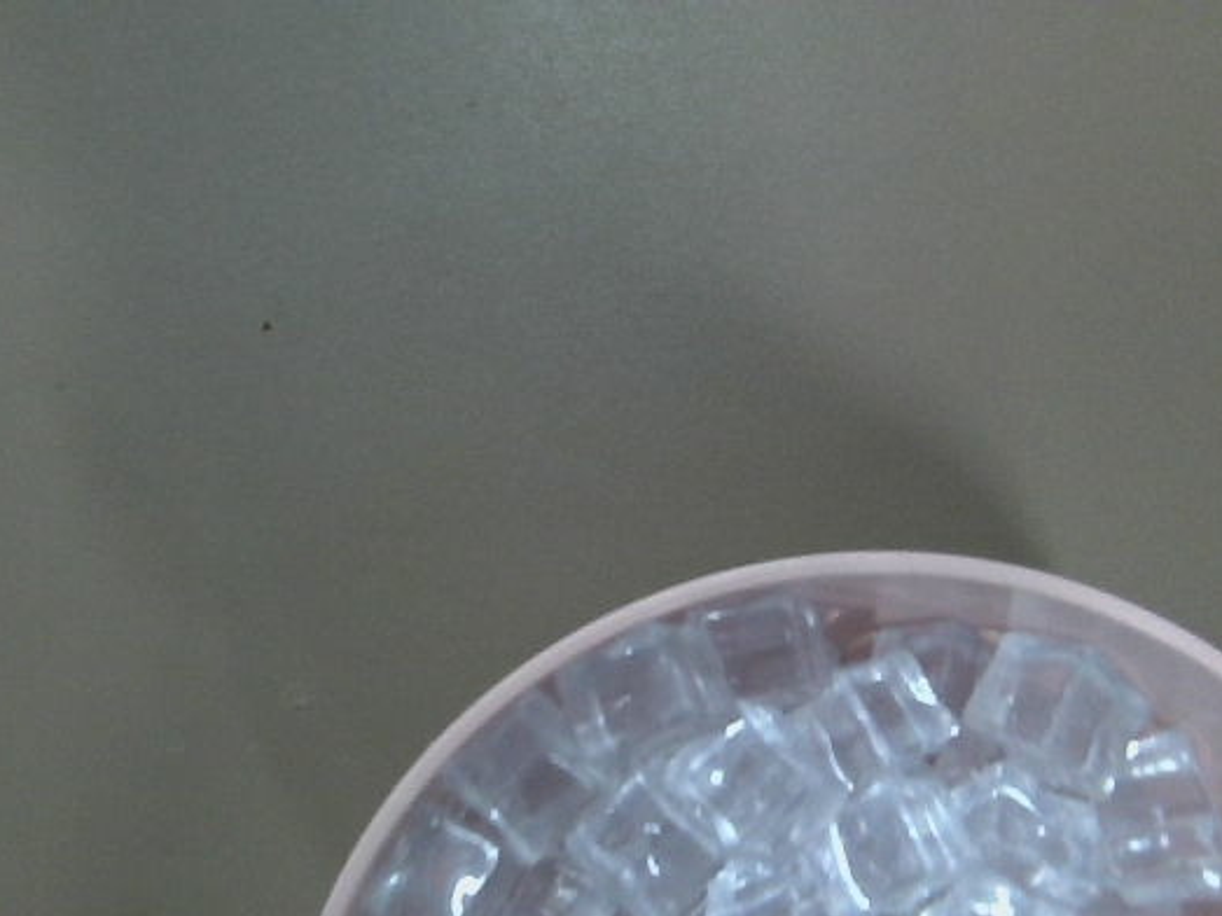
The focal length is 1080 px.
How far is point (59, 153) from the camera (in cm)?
26.7
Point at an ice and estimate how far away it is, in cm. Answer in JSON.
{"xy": [1050, 699], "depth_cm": 19.9}
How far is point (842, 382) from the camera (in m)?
0.27
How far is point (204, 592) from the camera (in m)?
0.27
